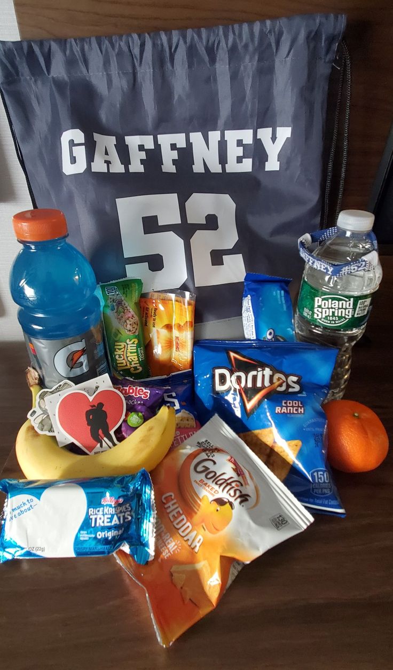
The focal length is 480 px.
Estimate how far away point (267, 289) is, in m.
0.47
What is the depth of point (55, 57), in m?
0.39
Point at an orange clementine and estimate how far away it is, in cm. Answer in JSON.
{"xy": [354, 436], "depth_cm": 38.5}
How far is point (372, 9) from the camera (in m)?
0.40
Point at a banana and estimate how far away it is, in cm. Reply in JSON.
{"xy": [94, 465], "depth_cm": 36.6}
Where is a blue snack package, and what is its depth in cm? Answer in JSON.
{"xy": [273, 408], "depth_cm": 40.1}
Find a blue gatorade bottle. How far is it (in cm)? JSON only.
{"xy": [56, 300], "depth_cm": 41.8}
